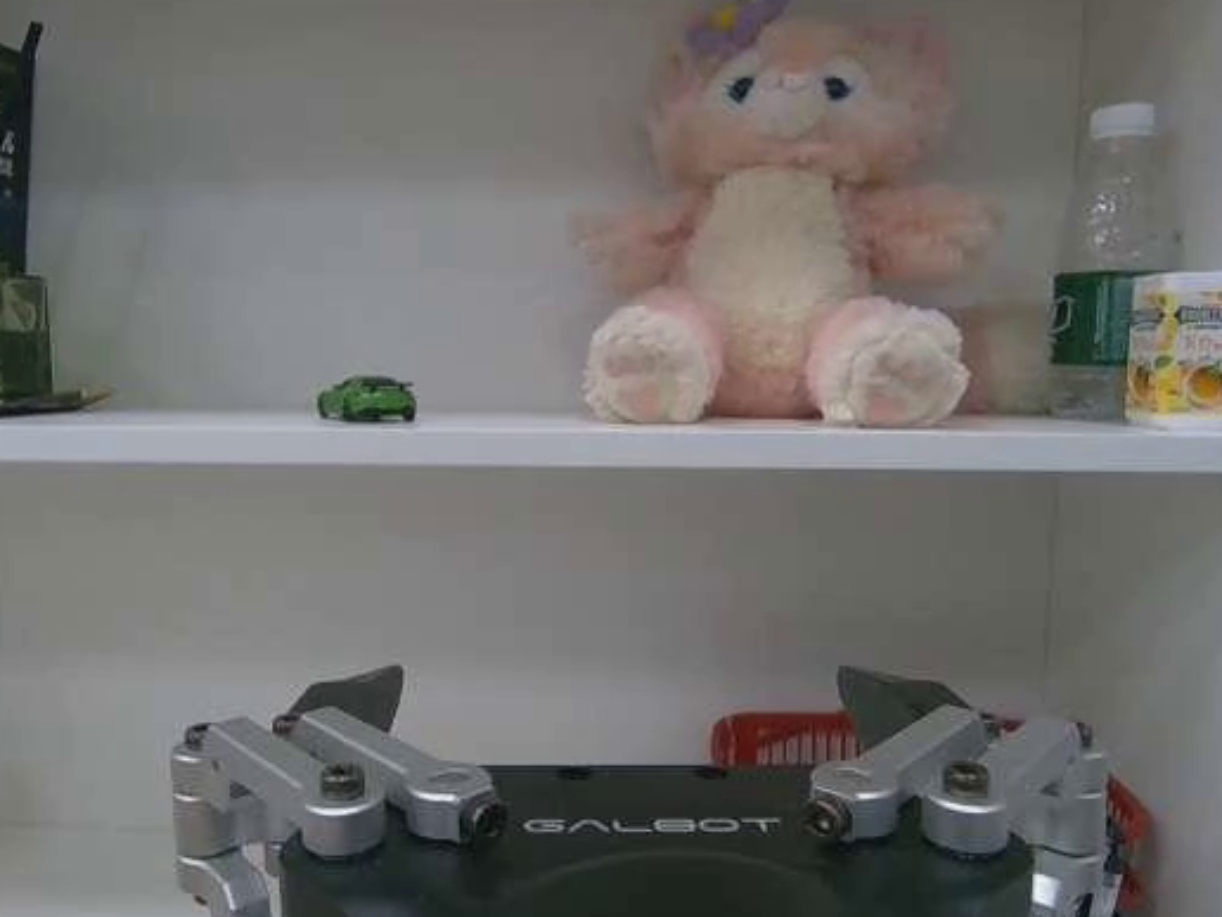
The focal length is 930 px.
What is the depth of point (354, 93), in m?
0.67
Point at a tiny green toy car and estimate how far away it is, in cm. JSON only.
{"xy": [368, 396], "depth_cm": 49.8}
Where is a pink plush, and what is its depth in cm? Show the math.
Location: (789, 124)
Edges: (640, 206), (991, 212)
Span in pixels = sqrt((991 - 640)^2 + (212 - 206)^2) = 351 px
True span: about 20.5 cm
Depth = focal length * true span / span in pixels = 930 * 20.5 / 351 = 54.3 cm
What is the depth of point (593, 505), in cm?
70.2
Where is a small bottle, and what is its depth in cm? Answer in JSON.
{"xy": [1121, 233], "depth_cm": 52.1}
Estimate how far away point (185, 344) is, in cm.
70.5
